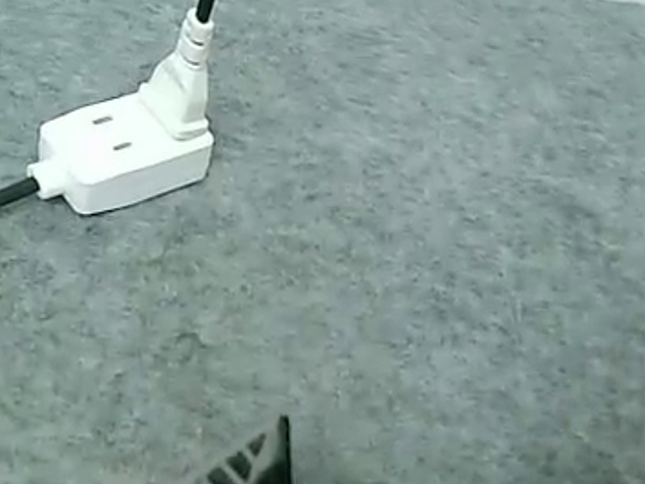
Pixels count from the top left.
Query: between the surface at x=359, y=63 and the surface at x=528, y=315 which is further from camera
Result: the surface at x=359, y=63
Query: What distance is there between the surface at x=549, y=201 and the surface at x=24, y=304, in millimetres? Roughly is fine.
Result: around 209 mm
Query: the surface at x=24, y=304 or the surface at x=642, y=218 nearer to camera
Result: the surface at x=24, y=304
Query: Work out how far the surface at x=265, y=260 is from the camera's viewpoint. I need it in millimetres. Roughly is fine.
Result: around 276 mm
Query: distance camera the surface at x=256, y=205
I need it in millimetres. Roughly is fine.
Result: around 292 mm
Query: Depth to the surface at x=549, y=201, please. I need it in millimetres. Roughly is fine.
Result: around 341 mm
